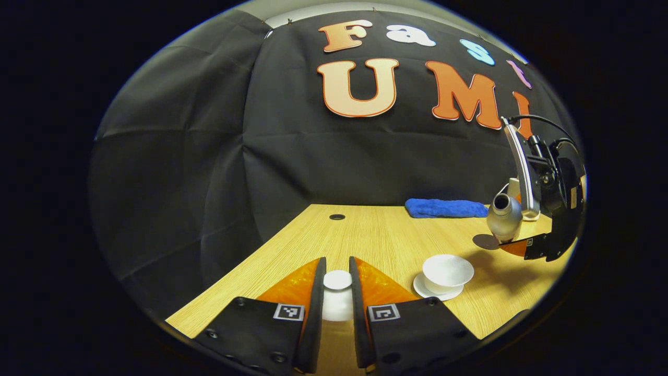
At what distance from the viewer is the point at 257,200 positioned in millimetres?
638

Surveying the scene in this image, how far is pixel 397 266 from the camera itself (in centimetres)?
27.0

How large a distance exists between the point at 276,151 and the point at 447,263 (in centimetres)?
64.6

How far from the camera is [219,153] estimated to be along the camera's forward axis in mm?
450

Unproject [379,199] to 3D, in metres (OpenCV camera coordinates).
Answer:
(0.175, 0.041, 0.630)

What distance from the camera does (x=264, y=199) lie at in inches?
25.39

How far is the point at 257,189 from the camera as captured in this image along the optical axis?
24.72 inches

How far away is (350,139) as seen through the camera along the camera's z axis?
57.4 centimetres

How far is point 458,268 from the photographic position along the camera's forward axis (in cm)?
16.4

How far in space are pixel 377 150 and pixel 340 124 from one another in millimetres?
174

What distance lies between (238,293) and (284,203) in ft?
1.686

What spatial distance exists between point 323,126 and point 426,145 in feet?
1.276

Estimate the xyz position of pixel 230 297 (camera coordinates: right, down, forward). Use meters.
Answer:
(-0.152, 0.179, 0.155)

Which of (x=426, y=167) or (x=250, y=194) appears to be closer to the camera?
(x=426, y=167)

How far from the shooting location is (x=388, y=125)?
52.6 centimetres

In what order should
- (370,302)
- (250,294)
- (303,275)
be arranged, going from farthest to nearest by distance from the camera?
(250,294) → (303,275) → (370,302)

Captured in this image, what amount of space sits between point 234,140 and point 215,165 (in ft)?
0.464

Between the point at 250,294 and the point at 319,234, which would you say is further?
the point at 319,234

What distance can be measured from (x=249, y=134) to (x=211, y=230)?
0.428 meters

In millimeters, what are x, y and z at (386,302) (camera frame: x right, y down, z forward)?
(31, 75, 73)

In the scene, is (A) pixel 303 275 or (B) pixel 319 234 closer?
(A) pixel 303 275

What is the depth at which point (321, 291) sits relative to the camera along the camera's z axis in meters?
0.092

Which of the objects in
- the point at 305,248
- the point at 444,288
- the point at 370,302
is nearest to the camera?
the point at 370,302
